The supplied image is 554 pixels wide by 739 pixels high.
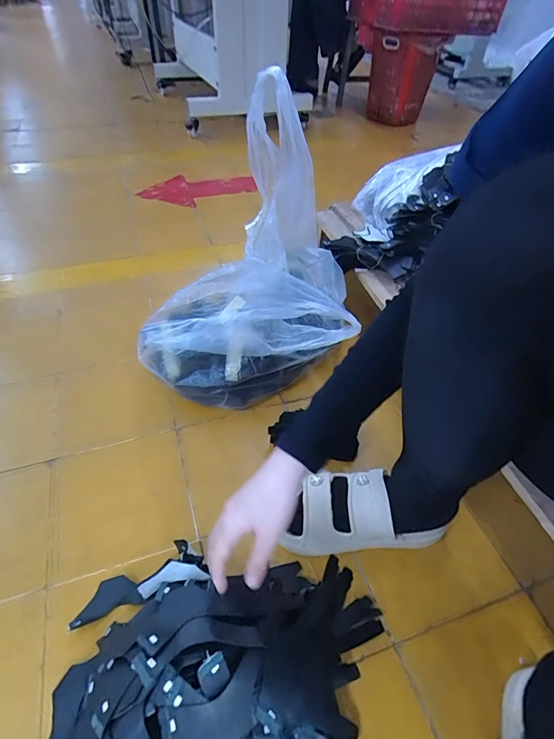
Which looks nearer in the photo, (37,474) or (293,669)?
(293,669)

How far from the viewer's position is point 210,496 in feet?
2.05

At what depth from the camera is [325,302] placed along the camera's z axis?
0.64 metres

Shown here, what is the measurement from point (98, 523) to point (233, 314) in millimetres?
377

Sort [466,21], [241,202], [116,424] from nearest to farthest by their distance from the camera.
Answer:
[116,424]
[241,202]
[466,21]

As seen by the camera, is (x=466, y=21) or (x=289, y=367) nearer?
(x=289, y=367)

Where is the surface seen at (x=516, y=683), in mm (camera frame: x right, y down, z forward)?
(277, 363, 463)

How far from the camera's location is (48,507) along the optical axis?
59.9 cm

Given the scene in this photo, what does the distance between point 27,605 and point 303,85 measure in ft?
7.92

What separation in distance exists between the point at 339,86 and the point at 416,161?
1.58 m

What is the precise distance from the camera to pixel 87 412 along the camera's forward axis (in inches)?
28.49

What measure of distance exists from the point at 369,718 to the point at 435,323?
453 mm

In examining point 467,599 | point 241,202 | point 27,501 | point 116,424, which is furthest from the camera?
point 241,202

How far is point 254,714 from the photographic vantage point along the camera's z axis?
0.39m

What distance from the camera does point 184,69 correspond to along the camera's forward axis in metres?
2.30

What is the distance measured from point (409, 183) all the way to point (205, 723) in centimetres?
100.0

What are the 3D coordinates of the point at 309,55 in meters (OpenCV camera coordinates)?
(0.164, -1.605, 2.049)

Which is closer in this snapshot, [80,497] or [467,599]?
[467,599]

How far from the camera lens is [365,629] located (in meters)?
0.50

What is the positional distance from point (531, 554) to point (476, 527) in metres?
0.07

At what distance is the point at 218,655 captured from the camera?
0.40 m

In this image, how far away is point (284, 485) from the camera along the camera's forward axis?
15.62 inches

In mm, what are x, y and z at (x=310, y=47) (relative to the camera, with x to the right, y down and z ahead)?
(169, -1632, 2031)
